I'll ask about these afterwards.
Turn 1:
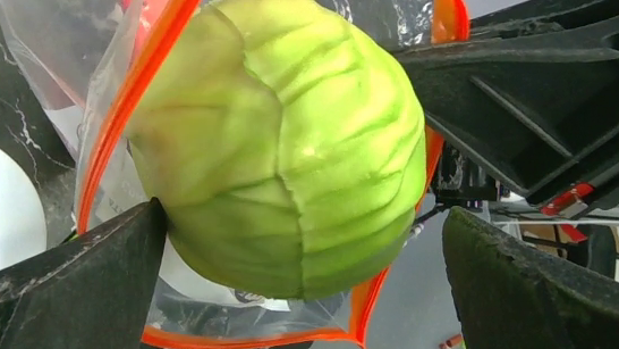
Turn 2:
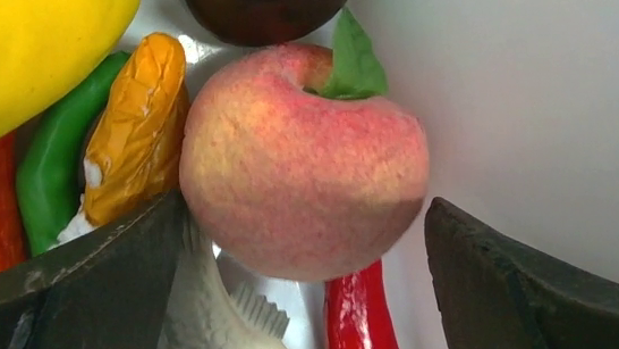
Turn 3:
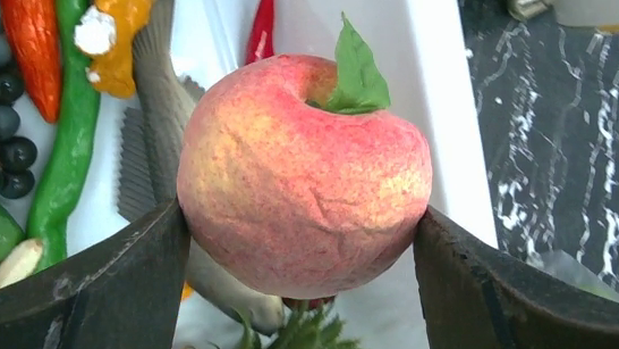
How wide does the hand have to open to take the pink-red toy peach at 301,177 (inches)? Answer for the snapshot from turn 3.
2.4 inches wide.

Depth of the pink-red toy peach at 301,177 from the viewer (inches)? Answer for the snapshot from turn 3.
Looks like 4.4 inches.

